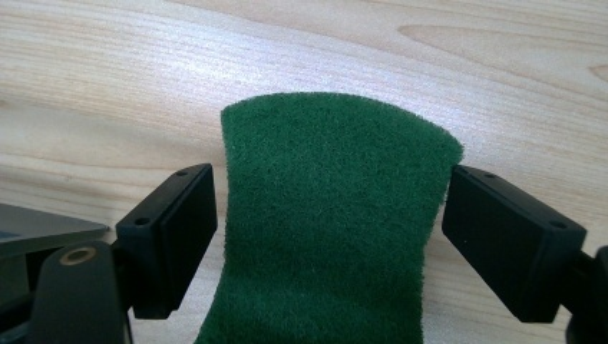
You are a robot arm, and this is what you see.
In this picture, how far from the camera is the spot at pixel x=162, y=214? Spell it out.
seven centimetres
the depth at the spot at pixel x=463, y=113? Spell it out.
twelve centimetres
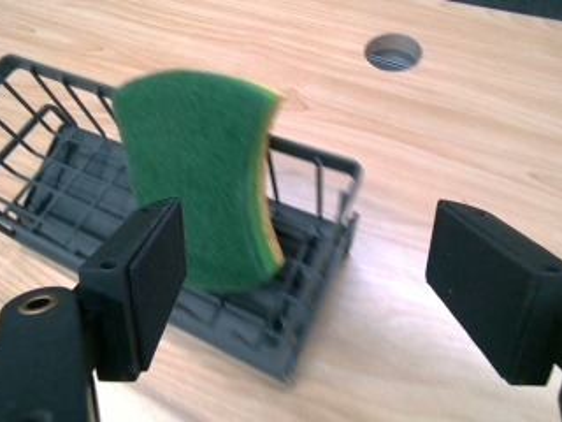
In this picture, how far from the camera is the spot at pixel x=359, y=36? Spell it out.
thirty-six centimetres
the depth at the spot at pixel x=338, y=99? Spell it out.
thirty-two centimetres
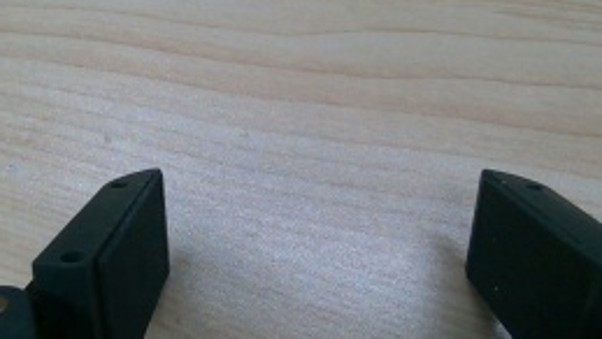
In this picture, how far from the camera is the spot at pixel x=19, y=87? Spell it out.
thirteen centimetres
the depth at the spot at pixel x=154, y=263? Spell it out.
nine centimetres
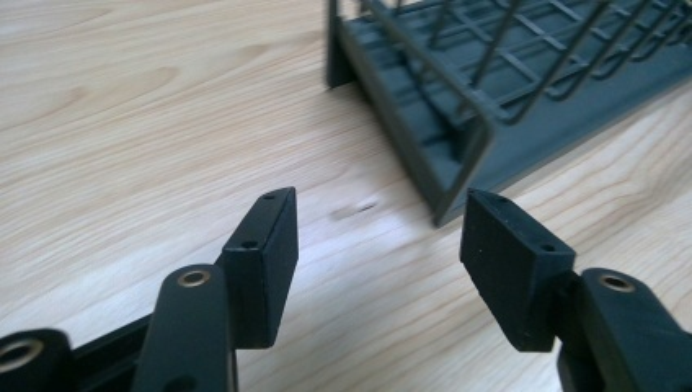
In this picture, how far from the camera is the spot at pixel x=607, y=131? Spell it out.
nineteen centimetres
the depth at the spot at pixel x=323, y=327? Spell it out.
twelve centimetres
